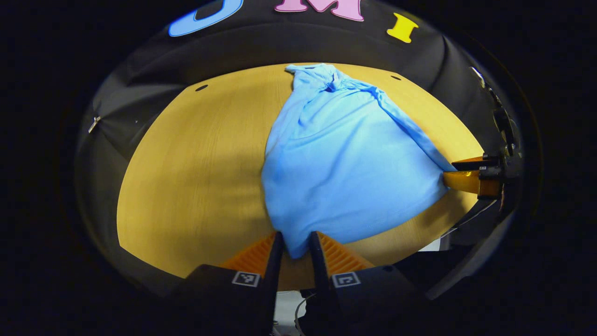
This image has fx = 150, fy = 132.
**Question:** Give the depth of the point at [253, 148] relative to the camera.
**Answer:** Around 8 inches

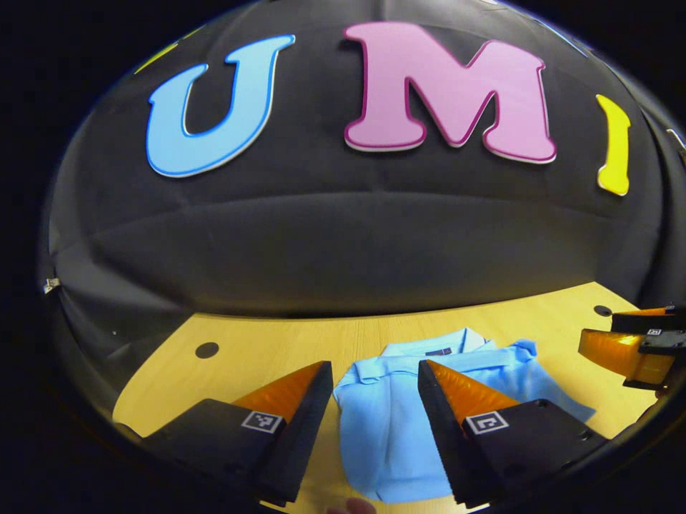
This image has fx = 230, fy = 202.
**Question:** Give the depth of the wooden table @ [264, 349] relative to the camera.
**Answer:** Around 14 inches

